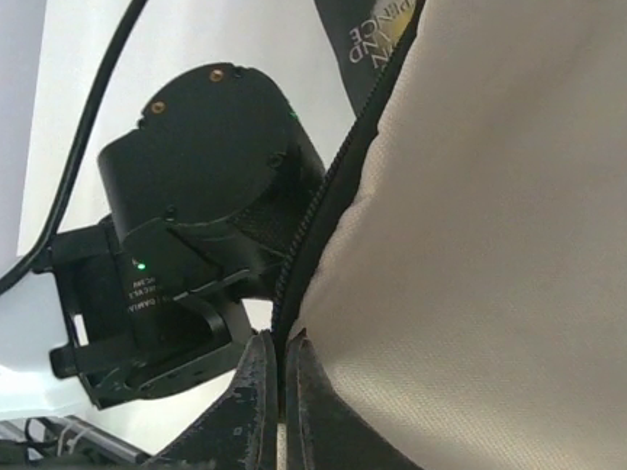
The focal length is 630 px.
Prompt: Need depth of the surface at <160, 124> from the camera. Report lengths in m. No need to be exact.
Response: Roughly 0.20 metres.

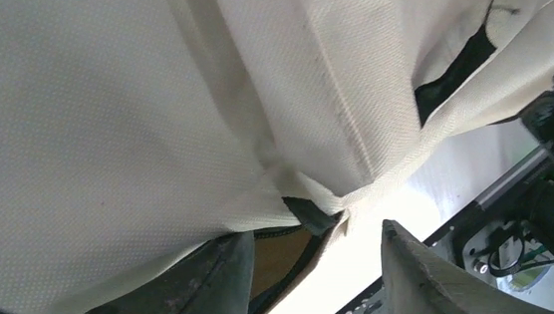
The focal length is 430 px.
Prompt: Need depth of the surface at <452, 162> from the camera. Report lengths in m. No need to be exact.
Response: Roughly 0.28 metres.

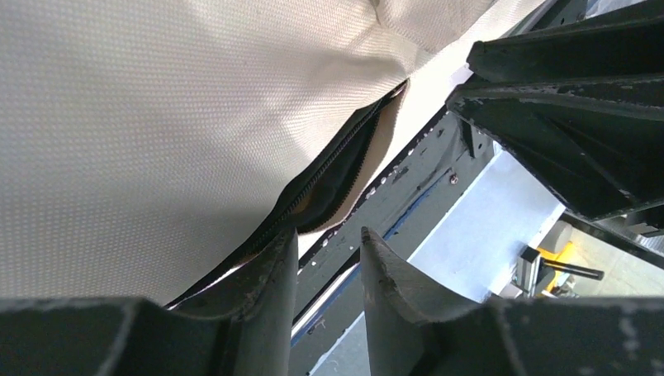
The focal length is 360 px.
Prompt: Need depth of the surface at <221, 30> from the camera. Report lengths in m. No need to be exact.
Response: Roughly 0.09 metres.

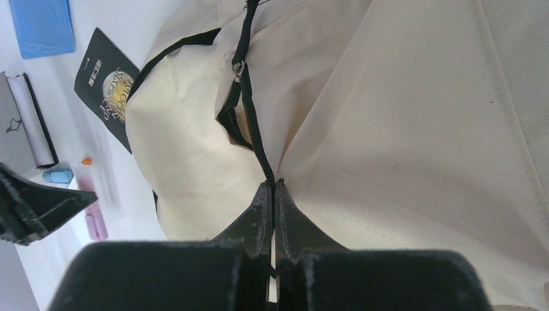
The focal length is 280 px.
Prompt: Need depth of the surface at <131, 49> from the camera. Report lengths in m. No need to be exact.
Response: Roughly 0.37 metres.

